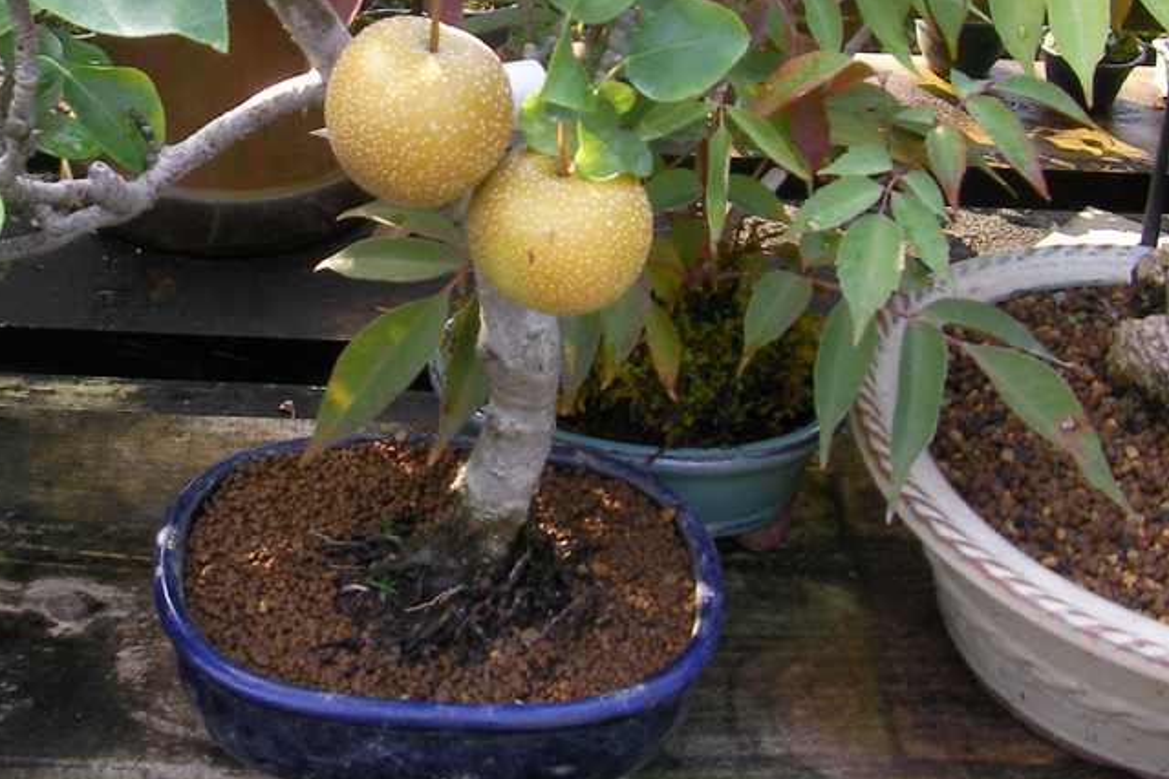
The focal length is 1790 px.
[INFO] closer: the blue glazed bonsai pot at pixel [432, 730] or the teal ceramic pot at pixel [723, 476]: The blue glazed bonsai pot.
